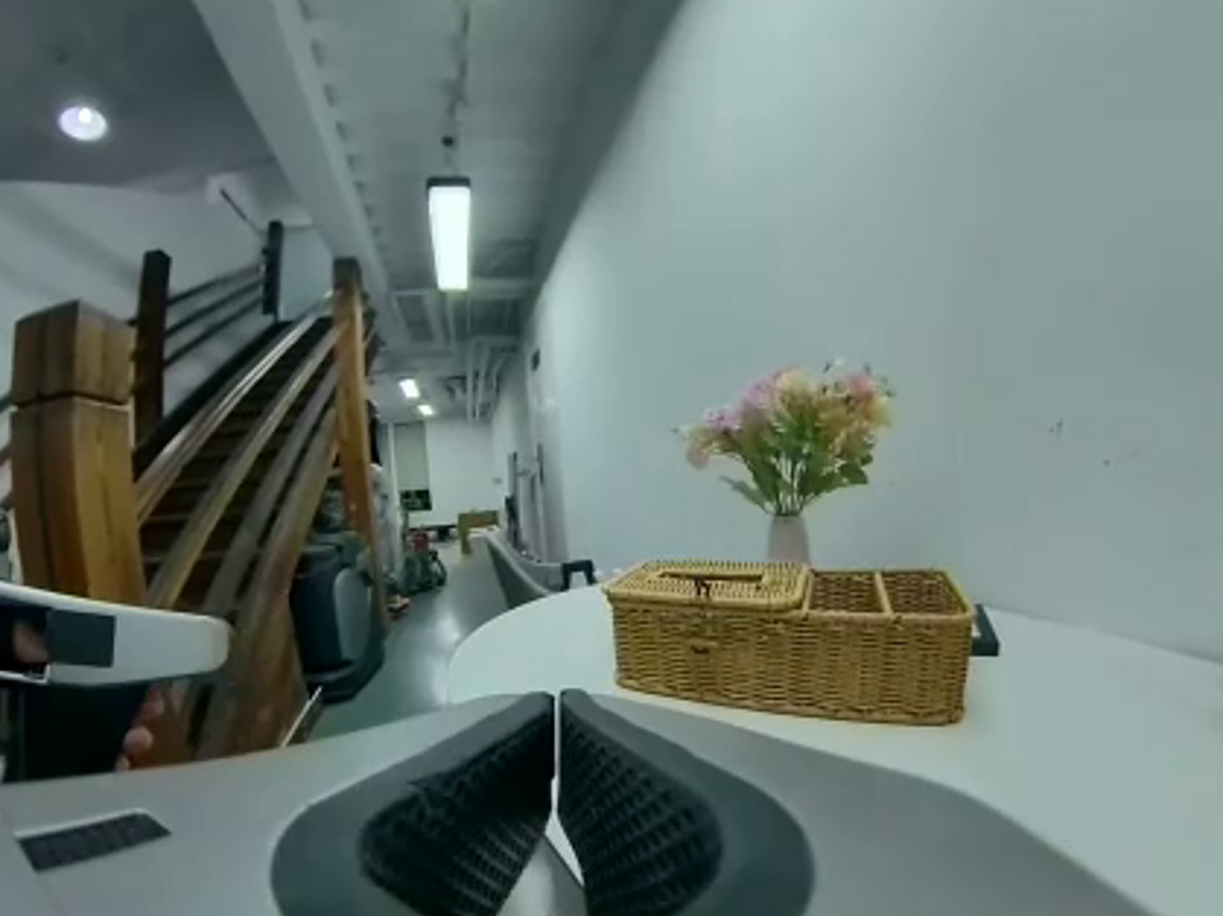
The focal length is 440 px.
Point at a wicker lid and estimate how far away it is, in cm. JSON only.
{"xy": [737, 587], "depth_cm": 37.2}
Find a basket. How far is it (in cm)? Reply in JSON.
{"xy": [789, 637], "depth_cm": 32.3}
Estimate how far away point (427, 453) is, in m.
4.136
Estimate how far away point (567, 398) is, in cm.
260.7
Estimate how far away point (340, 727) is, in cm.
162.3
